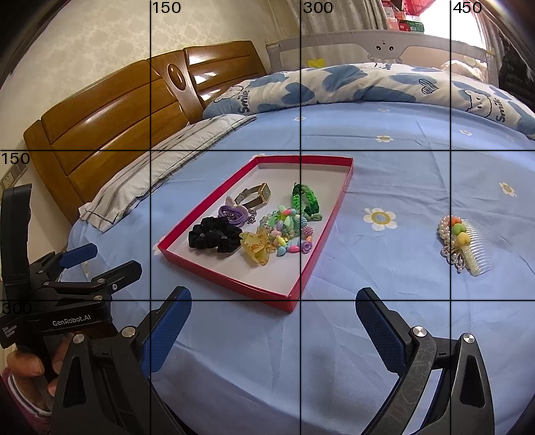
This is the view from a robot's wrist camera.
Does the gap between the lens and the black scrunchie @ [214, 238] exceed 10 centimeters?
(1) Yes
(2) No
1
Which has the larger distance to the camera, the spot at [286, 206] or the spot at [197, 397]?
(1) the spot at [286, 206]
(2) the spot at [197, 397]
1
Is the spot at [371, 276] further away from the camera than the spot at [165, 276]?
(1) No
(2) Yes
1
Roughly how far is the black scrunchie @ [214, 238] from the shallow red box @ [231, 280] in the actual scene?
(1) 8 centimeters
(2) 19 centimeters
1
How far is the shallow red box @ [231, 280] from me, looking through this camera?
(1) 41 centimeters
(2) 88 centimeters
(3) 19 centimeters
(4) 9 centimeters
3
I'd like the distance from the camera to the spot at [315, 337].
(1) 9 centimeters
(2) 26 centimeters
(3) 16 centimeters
3
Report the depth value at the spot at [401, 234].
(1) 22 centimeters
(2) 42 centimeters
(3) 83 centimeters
1
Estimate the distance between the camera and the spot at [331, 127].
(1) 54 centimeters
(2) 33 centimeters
1
